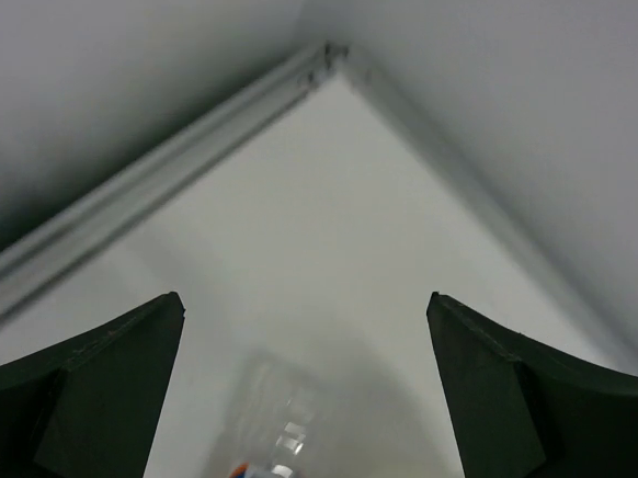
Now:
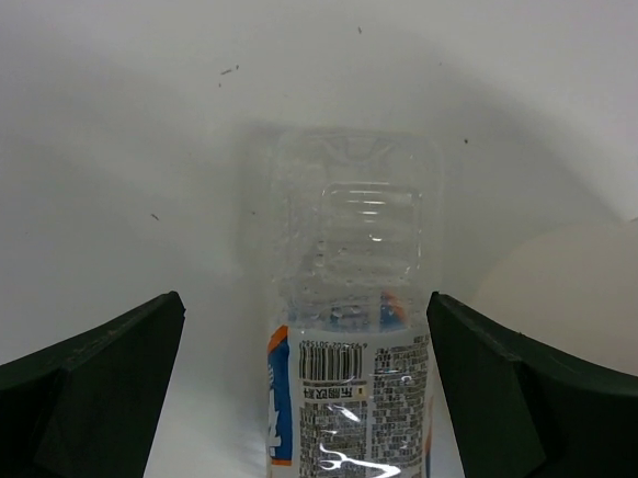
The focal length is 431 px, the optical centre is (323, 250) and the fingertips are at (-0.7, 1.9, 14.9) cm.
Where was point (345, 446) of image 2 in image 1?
out of view
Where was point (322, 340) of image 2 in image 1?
[263, 477]
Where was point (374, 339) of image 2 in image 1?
out of view
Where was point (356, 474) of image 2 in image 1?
out of view
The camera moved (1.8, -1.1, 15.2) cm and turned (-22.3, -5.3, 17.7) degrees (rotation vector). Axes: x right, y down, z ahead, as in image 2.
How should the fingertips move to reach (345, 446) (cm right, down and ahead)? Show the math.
In image 1: out of view, so can't triangulate
Estimated depth ≈ 15.3 cm
Right of the camera = (x - centre x) * depth / focal length = (345 - 323) * 15.3 / 431 = 0.8 cm
Down from the camera = (y - centre y) * depth / focal length = (446 - 250) * 15.3 / 431 = 7.0 cm
From the fingertips = (right, down, depth) - fingertips = (0.8, 7.0, 15.3) - (-0.7, 1.9, 14.9) = (1.5, 5.1, 0.4) cm
Between the fingers? no
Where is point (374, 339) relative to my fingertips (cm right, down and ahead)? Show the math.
In image 1: out of view, so can't triangulate
Estimated depth ≈ 15.7 cm
Right of the camera = (x - centre x) * depth / focal length = (374 - 323) * 15.7 / 431 = 1.9 cm
Down from the camera = (y - centre y) * depth / focal length = (339 - 250) * 15.7 / 431 = 3.2 cm
From the fingertips = (right, down, depth) - fingertips = (1.9, 3.2, 15.7) - (-0.7, 1.9, 14.9) = (2.6, 1.3, 0.8) cm
Between the fingers? maybe
